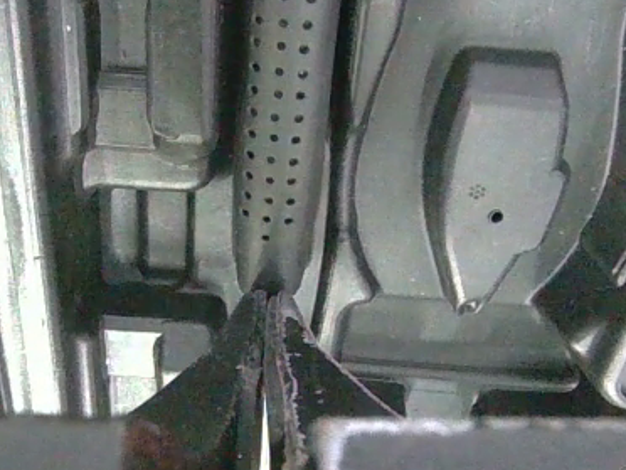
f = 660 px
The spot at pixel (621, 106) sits 13.5 cm from the camera.
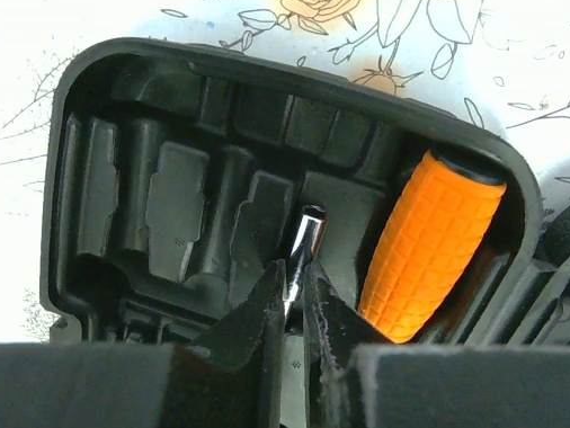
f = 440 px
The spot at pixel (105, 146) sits 13.9 cm from the camera.
